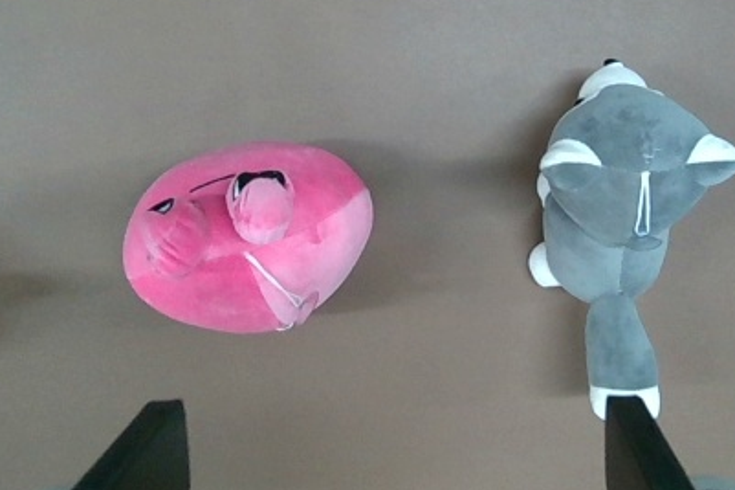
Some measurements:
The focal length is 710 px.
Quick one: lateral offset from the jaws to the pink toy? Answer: left: 10.9 cm
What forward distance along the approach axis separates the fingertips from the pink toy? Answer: about 28.2 cm
